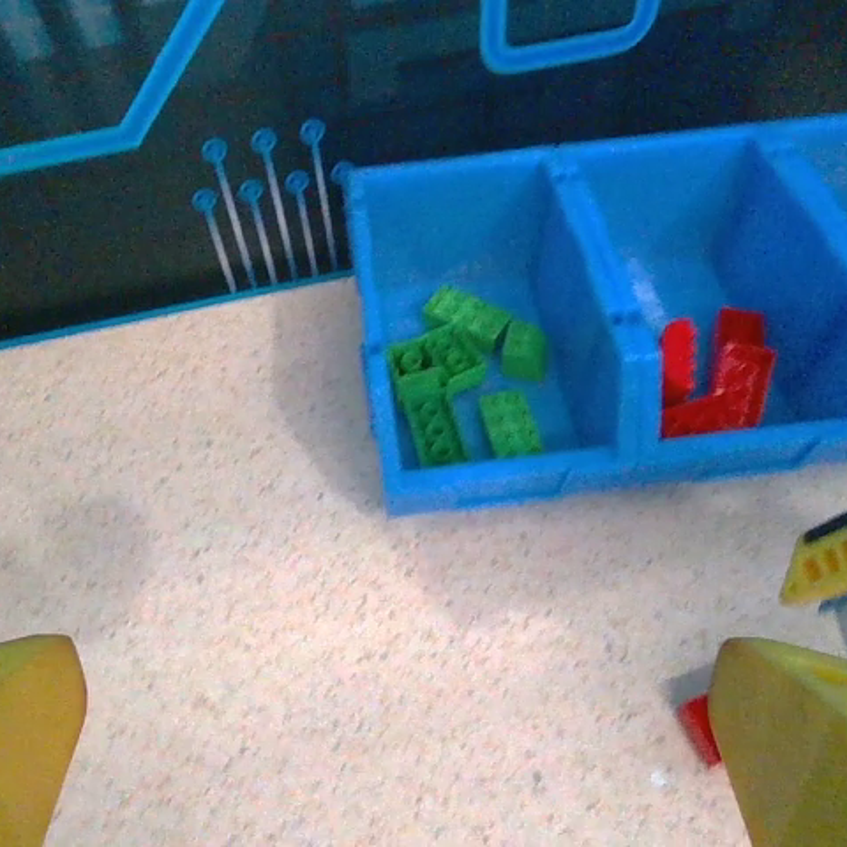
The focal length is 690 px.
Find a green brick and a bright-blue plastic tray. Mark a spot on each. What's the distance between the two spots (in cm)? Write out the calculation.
Green brick: at (507, 415), depth ≈ 47.0 cm
Bright-blue plastic tray: at (600, 239), depth ≈ 44.0 cm
Difference in the image plane ≈ 12.6 cm
Depth difference = 47.0 − 44.0 = 3.0 cm
Total distance = √(difference in the image plane² + depth difference²) = √(12.6² + 3.0²) = 13.0 cm
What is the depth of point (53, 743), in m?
0.087
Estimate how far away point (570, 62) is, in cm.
51.0
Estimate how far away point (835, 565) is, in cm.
29.1
